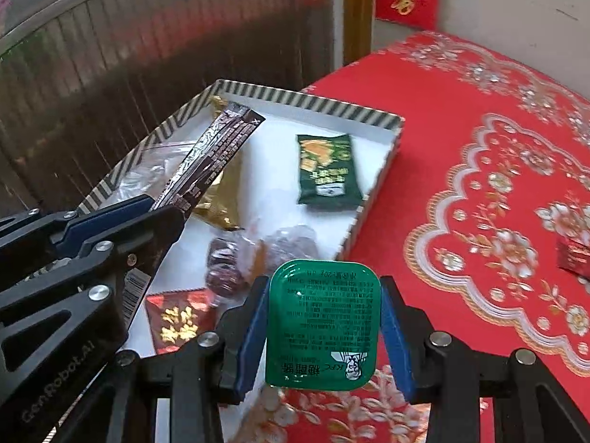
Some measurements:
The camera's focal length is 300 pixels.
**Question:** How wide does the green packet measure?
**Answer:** 49mm

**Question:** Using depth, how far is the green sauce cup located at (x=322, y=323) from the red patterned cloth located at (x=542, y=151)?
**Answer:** 346mm

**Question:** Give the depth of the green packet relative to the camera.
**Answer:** 247mm

